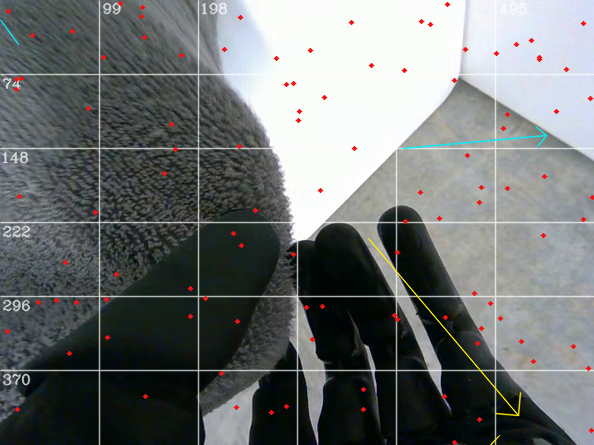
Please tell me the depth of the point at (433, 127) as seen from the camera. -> 28.0 inches
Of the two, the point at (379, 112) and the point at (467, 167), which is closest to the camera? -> the point at (379, 112)
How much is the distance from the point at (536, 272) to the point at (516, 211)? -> 4.2 inches
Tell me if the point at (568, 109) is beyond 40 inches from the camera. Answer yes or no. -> no
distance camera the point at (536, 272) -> 23.3 inches
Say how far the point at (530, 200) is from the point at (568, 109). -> 6.0 inches
